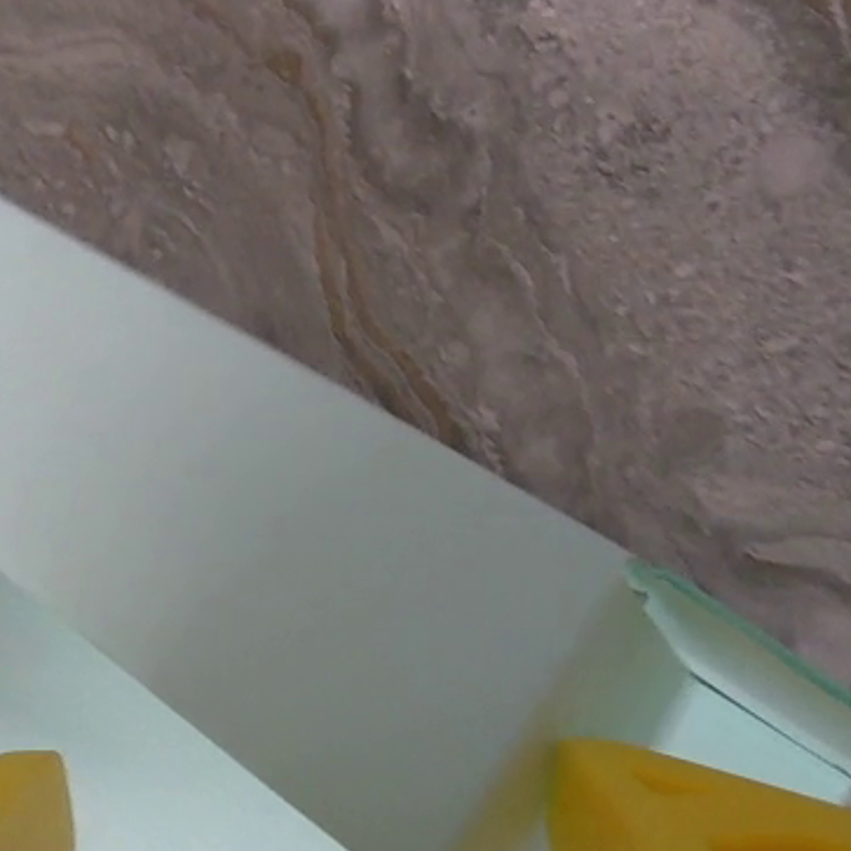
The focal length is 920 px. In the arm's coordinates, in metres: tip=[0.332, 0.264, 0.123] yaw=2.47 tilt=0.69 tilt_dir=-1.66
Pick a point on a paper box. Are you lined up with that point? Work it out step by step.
Paper box: pixel (303, 645)
Going straight down, the gripper lands at: (308, 788)
Gap right in the image ~ 0.000 m
Gap up in the image ~ 0.014 m
Image right, in the arm's axes = (cos(yaw), sin(yaw)) = (cos(2.47), sin(2.47)) = (-0.783, 0.622)
Image up, in the arm's axes = (-sin(yaw), cos(yaw)) = (-0.622, -0.783)
Move = gap right * image right + gap up * image up = 0.000 * (-0.783, 0.622) + 0.014 * (-0.622, -0.783) = (-0.009, -0.011) m
Target = tip + move = (0.332, 0.264) + (-0.009, -0.011) = (0.323, 0.253) m
Length of the move = sqrt((-0.009)**2 + (-0.011)**2) = 0.014 m
Lined up (within 0.02 m)? 0.014 < 0.02, so yes
